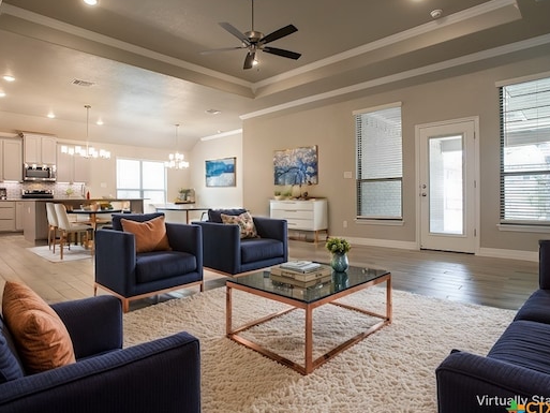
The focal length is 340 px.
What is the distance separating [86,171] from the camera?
9604mm

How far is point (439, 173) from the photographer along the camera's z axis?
19.1ft

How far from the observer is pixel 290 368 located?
1.94 meters

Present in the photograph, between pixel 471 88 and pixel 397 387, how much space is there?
16.8 ft

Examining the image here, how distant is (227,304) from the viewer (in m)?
2.32

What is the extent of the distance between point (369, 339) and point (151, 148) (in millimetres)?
10324

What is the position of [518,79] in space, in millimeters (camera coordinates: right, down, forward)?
(3419, -1788, 5004)

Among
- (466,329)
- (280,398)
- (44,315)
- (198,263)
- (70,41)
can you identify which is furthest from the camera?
(70,41)

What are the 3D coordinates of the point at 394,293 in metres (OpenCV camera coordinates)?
(1.13, 0.83, 3.36)

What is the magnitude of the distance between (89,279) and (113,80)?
11.4 ft

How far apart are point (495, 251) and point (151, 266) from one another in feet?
16.2

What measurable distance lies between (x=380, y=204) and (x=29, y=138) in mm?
8723

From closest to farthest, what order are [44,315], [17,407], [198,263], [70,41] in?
[17,407]
[44,315]
[198,263]
[70,41]

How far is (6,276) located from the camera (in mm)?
3994

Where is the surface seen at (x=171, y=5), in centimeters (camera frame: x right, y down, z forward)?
(-122, -235, 390)

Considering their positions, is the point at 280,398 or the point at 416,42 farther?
the point at 416,42

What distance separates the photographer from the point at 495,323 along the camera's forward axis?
2604 mm

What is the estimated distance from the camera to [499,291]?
3464 millimetres

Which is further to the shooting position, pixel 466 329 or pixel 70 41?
pixel 70 41

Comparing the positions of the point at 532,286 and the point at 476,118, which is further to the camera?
the point at 476,118

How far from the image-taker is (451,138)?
5.65 m

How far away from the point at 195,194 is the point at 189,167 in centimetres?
105

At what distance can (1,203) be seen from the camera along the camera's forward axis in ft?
26.5
